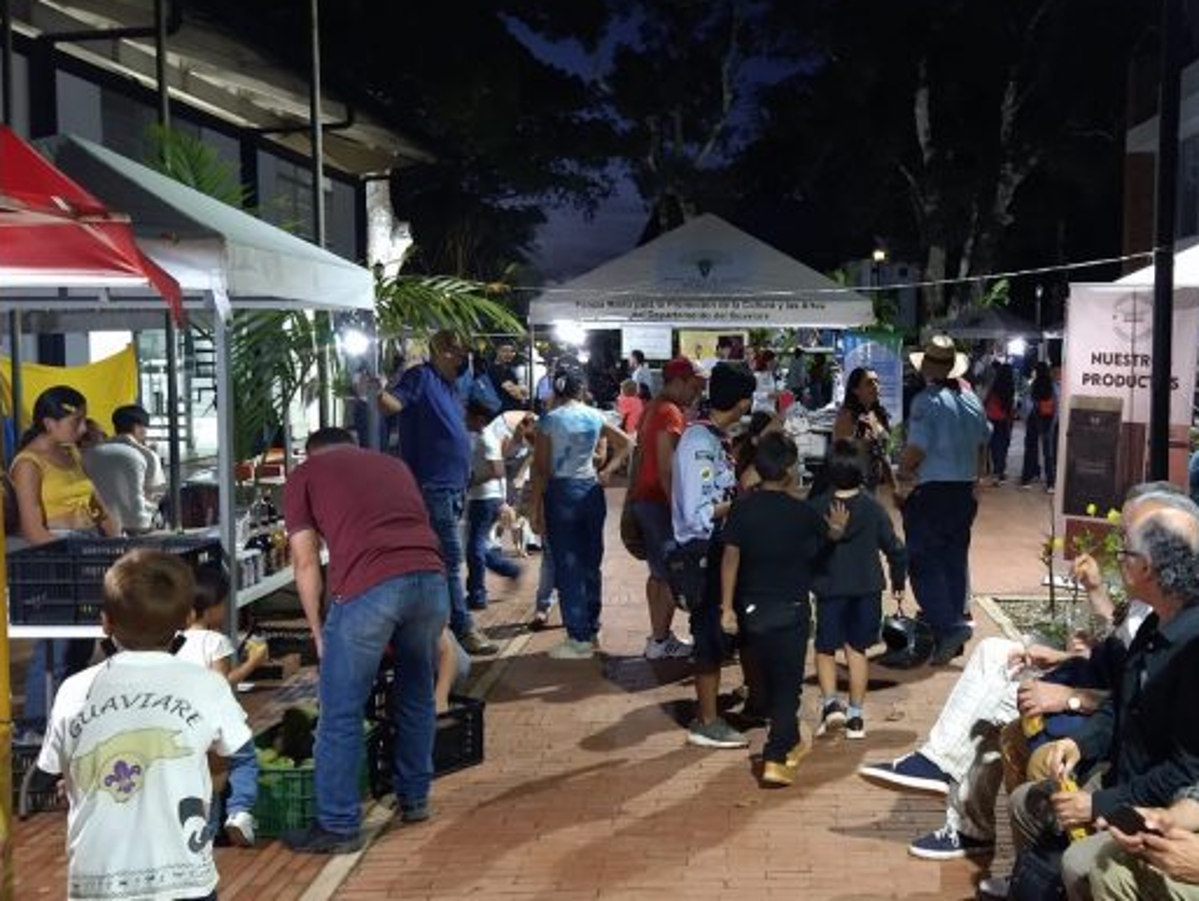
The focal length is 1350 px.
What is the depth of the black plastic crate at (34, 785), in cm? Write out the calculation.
Edges: (23, 744), (27, 818)
Physical size ≈ 31.4 cm
Size in pixels = √((27 - 23)² + (818 - 744)²) = 74 px
Depth = focal length · physical size / size in pixels = 1350 · 31.4 / 74 = 572.8 cm
